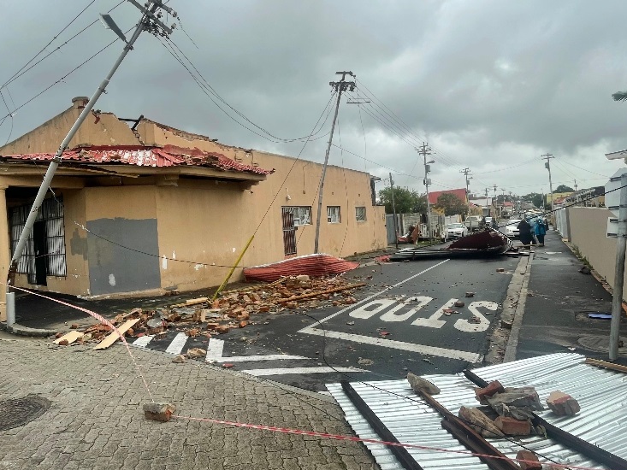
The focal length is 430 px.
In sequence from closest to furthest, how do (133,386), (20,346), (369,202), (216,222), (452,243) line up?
(133,386) < (20,346) < (216,222) < (452,243) < (369,202)

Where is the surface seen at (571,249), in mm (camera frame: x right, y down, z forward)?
(12581, 687, 21734)

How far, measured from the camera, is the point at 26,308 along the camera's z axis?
1092 cm

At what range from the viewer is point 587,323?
7.65m

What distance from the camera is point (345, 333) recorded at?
25.3 feet

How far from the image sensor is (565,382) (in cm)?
460

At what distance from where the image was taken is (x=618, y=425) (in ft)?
11.7

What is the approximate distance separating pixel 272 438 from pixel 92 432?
1745 millimetres

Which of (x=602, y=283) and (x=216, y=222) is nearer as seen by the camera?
(x=602, y=283)

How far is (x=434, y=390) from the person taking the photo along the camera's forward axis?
177 inches

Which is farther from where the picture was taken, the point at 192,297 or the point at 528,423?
the point at 192,297

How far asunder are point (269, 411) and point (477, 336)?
13.8ft

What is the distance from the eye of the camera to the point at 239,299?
1093cm

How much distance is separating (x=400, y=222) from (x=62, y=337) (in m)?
32.8

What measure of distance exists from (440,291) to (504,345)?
15.9 ft

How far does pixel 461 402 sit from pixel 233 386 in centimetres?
265

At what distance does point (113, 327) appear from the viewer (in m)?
7.52

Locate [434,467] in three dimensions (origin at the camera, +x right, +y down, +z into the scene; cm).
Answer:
(87, 170, 320)

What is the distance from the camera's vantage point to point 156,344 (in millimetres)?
7429

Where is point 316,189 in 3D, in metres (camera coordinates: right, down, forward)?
(0.14, -2.27, 21.32)

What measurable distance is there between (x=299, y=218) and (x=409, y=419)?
634 inches

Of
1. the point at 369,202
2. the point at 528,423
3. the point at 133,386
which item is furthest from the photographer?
the point at 369,202

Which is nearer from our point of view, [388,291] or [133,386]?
[133,386]
